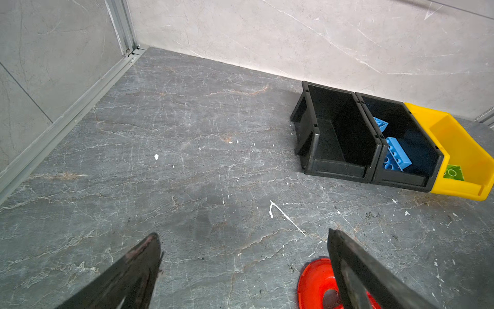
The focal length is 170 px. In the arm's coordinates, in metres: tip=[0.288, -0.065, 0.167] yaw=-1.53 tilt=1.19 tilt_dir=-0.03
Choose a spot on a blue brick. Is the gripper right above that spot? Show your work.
Blue brick: pixel (397, 151)
Going straight down, the gripper lands at: (223, 281)
Offset right in the picture ≈ 0.338 m
Offset up in the picture ≈ 0.200 m
Picture right, in the arm's axes = (cos(yaw), sin(yaw)) = (cos(-1.53), sin(-1.53)) = (0.041, -0.999)
Picture up, in the arm's axes = (-sin(yaw), cos(yaw)) = (0.999, 0.041)
Move = offset right × picture right + offset up × picture up = 0.338 × (0.041, -0.999) + 0.200 × (0.999, 0.041) = (0.214, -0.329) m
Goal = tip + move = (0.288, -0.065) + (0.214, -0.329) = (0.502, -0.394) m
Length of the move = √(0.214² + (-0.329)²) = 0.392 m
Lined up (within 0.02 m)? 0.392 ≥ 0.02, so no
